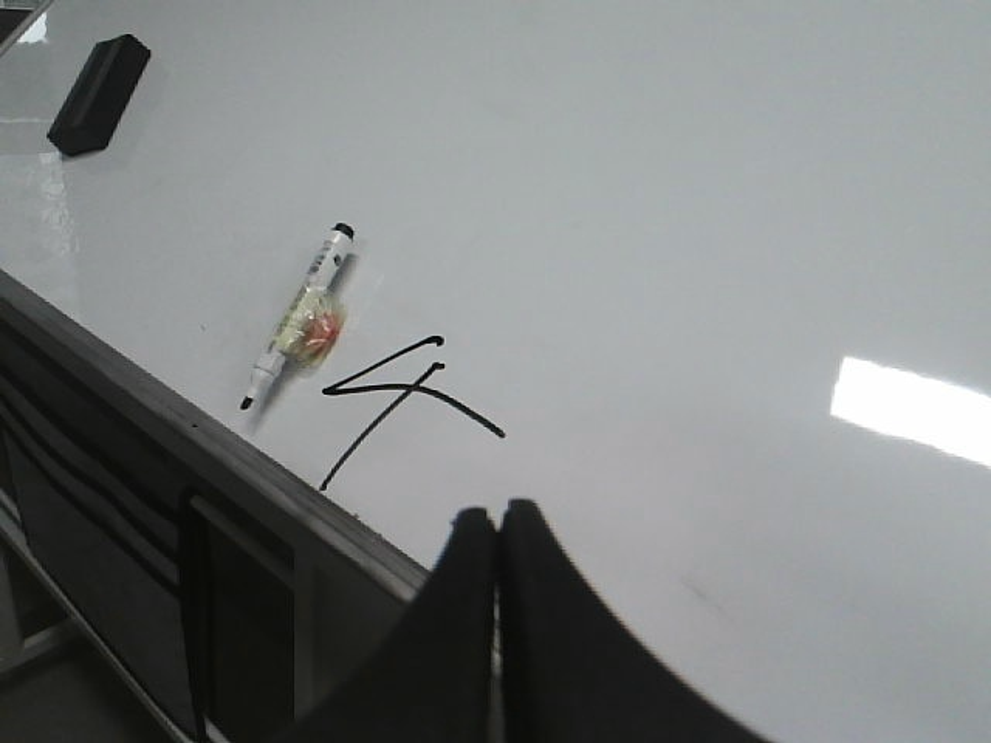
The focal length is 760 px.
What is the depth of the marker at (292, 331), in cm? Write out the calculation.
True span ≈ 12.2 cm
Endpoints: (254, 400), (351, 229)
Span in pixels = √((351 - 254)² + (400 - 229)²) = 197 px
Distance = focal length × true span / span in pixels = 760 × 12.2 / 197 = 47.1 cm
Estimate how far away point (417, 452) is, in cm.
40.6
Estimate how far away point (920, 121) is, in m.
0.381
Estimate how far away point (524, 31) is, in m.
0.534
